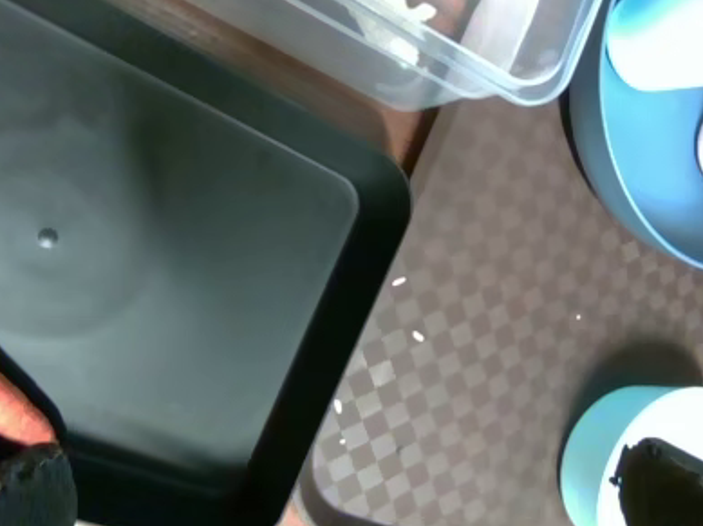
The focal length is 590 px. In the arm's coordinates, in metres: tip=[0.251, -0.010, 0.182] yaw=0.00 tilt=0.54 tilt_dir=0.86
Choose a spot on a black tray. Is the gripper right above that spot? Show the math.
Black tray: pixel (131, 219)
Going straight down, the gripper lands at: (192, 315)
Error right in the picture ≈ -0.027 m
Error up in the picture ≈ 0.044 m
Picture right, in the arm's axes = (cos(yaw), sin(yaw)) = (cos(0.00), sin(0.00)) = (1.000, 0.000)
Picture up, in the arm's axes = (-sin(yaw), cos(yaw)) = (0.000, 1.000)
Move = error right × picture right + error up × picture up = -0.027 × (1.000, 0.000) + 0.044 × (0.000, 1.000) = (-0.027, 0.044) m
Goal = tip + move = (0.251, -0.010) + (-0.027, 0.044) = (0.224, 0.034) m
Length of the move = √((-0.027)² + 0.044²) = 0.052 m
Lined up (within 0.02 m)? 0.052 ≥ 0.02, so no
